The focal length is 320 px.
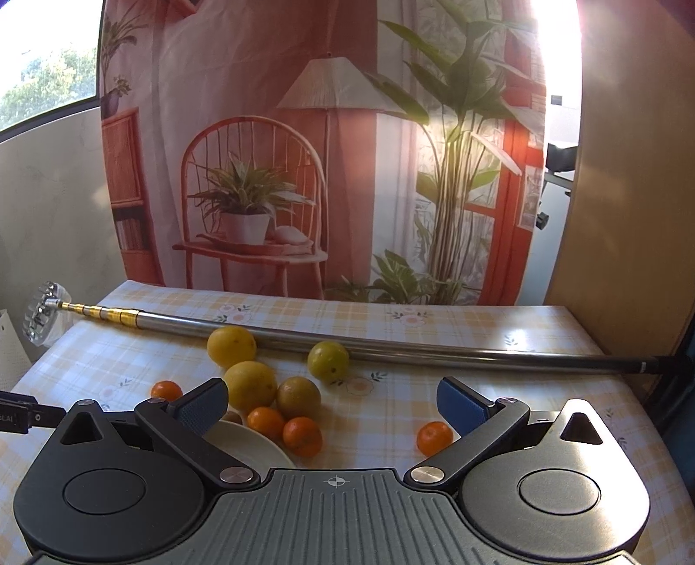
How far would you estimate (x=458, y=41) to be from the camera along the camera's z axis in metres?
0.479

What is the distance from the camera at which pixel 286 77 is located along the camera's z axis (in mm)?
595

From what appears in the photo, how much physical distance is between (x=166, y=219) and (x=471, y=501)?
993 millimetres

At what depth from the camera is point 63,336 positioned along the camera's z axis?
42.9 cm

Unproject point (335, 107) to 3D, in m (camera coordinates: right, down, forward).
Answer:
(0.003, -0.426, 0.617)

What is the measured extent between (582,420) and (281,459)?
0.804 ft

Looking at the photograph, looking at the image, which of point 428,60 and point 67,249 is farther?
point 67,249

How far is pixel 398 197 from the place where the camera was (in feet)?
2.289

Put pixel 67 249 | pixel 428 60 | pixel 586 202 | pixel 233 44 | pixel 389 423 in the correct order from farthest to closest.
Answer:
pixel 67 249, pixel 233 44, pixel 428 60, pixel 586 202, pixel 389 423

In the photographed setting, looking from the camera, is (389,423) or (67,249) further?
(67,249)

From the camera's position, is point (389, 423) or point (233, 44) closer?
point (389, 423)

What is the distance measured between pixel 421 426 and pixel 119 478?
314mm

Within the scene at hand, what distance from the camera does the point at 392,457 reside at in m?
0.285

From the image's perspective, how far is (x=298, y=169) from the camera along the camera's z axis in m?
0.710

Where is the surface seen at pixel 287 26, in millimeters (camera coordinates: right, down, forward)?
(-104, -622, 527)

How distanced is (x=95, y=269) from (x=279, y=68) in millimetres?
1079

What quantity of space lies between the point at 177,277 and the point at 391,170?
0.708 meters

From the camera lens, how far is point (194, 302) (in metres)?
0.538

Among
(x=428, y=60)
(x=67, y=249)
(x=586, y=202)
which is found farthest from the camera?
(x=67, y=249)

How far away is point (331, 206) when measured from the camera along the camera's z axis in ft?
2.448

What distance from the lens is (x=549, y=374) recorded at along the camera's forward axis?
363 millimetres

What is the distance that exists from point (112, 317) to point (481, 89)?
837 mm

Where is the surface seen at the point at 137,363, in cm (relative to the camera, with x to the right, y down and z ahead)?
(-27.5, 8.4, 39.1)
